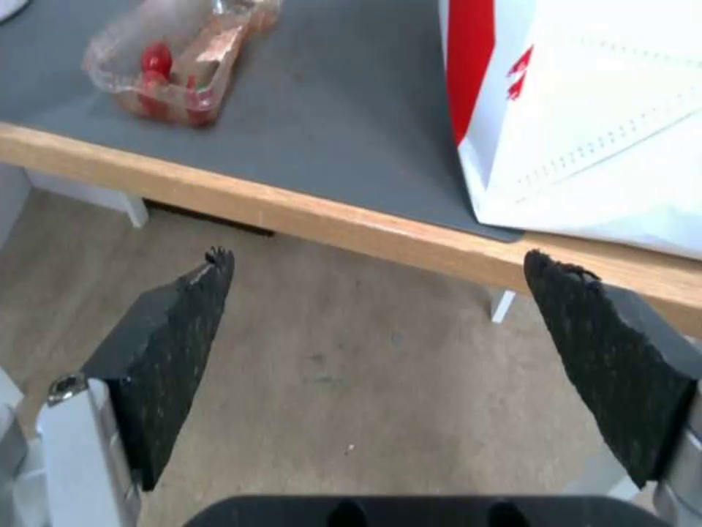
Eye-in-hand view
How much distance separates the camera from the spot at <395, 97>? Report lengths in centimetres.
34.3
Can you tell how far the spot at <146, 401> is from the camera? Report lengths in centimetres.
7.5
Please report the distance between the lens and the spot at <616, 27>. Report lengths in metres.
0.178
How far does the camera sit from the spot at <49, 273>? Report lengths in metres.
1.173
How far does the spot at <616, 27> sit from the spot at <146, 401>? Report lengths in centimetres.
23.2
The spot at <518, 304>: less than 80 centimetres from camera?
No.
